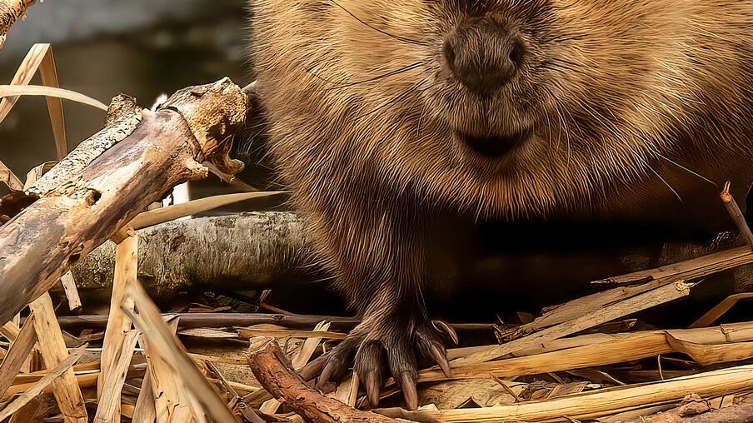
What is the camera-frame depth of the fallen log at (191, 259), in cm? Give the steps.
Edges: (72, 268), (310, 247)
True size parallel to the image plane ≈ 10.2 cm
Size in the image = √((310 − 72)² + (268 − 247)²) = 239 px
Focal length ≈ 7580 px
Depth = focal length × true size / size in the image = 7580 × 10.2 / 239 = 323.5 cm
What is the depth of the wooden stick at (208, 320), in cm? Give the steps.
Edges: (60, 320), (357, 322)
True size parallel to the image plane ≈ 12.4 cm
Size in the image = √((357 − 60)² + (322 − 320)²) = 297 px
Depth = focal length × true size / size in the image = 7580 × 12.4 / 297 = 316.5 cm
